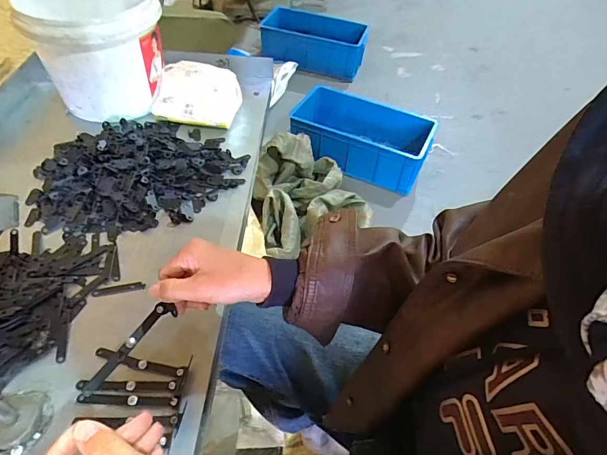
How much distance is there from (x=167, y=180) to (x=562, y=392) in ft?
1.55

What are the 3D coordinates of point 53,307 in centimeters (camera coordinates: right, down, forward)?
(-25.3, 8.1, 39.9)

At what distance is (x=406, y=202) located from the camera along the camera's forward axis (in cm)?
175.9

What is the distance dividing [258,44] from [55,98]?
213.2 centimetres

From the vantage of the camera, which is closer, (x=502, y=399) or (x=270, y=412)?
(x=502, y=399)

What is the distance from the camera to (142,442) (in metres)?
0.26

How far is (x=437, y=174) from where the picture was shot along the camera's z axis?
1921 millimetres

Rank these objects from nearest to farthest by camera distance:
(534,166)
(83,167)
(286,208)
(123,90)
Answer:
1. (534,166)
2. (83,167)
3. (123,90)
4. (286,208)

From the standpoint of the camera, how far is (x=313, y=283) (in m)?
0.34

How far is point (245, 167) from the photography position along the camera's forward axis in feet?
1.85

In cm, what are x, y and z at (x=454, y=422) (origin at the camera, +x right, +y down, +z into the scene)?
(9.7, 12.5, 25.3)

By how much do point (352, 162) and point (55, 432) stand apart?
4.855ft

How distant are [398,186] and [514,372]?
1.58 metres

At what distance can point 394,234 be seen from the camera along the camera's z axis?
41.4 centimetres

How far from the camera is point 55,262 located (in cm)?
43.4

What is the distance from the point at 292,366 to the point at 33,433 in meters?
0.31

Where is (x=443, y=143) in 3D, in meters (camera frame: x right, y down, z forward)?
(0.735, -0.444, 2.076)

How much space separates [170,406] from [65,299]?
6.41 inches

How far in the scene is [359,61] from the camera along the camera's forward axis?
8.379 feet

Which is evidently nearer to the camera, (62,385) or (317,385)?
(62,385)

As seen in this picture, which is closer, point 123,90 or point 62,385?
point 62,385

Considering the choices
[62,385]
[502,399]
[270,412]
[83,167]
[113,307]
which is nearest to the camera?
[502,399]

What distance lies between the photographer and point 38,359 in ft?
1.21
